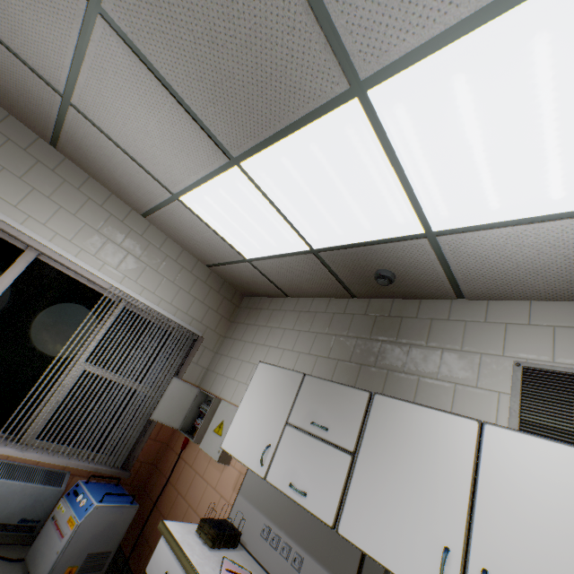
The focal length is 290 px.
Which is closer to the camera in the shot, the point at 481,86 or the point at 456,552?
the point at 481,86

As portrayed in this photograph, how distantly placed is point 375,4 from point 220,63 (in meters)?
0.79

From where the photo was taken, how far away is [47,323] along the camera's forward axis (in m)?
2.98

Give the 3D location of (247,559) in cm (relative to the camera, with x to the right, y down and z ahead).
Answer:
(-29, 202, 213)

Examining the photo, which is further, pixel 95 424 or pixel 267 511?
pixel 95 424

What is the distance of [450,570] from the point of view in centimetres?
124

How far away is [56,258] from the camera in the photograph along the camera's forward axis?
288 cm

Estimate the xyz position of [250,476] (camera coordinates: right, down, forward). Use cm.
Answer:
(-33, 172, 260)

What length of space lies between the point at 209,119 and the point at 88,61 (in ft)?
2.72

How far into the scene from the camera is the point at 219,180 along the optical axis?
7.44 feet

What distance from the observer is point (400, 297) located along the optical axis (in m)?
2.67

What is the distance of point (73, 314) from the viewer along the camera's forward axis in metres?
3.13

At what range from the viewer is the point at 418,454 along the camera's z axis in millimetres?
1552

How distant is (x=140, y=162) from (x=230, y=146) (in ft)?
3.55

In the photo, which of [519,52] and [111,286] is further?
[111,286]

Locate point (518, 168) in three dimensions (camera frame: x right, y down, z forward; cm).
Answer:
(106, -54, 132)

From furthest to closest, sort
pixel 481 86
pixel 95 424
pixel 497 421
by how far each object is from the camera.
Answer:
1. pixel 95 424
2. pixel 497 421
3. pixel 481 86

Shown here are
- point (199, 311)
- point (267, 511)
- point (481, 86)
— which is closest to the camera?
point (481, 86)

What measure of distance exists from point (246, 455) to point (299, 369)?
97 cm

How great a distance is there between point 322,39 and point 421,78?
0.44 meters

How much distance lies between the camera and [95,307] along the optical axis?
3.00 m

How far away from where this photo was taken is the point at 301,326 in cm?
332

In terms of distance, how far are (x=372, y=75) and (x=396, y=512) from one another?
2091 millimetres
